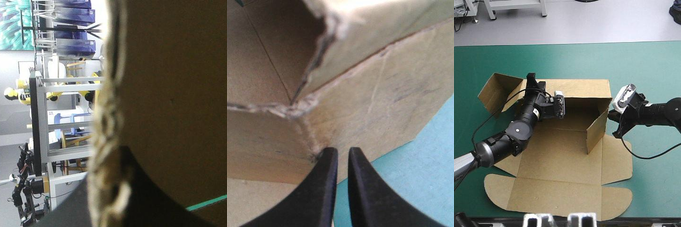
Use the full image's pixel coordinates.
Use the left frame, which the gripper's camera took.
Q: Is the point at (48, 36) nearer to the point the photo was taken from than the point at (64, 96)?
A: yes
Q: Say the depth of the point at (28, 214).
A: 2.13 m
Q: Of the two, the point at (57, 180) and the point at (149, 200), which one is farther back?
A: the point at (57, 180)
Q: What's the range from the camera to the point at (65, 203)?
A: 0.07 m
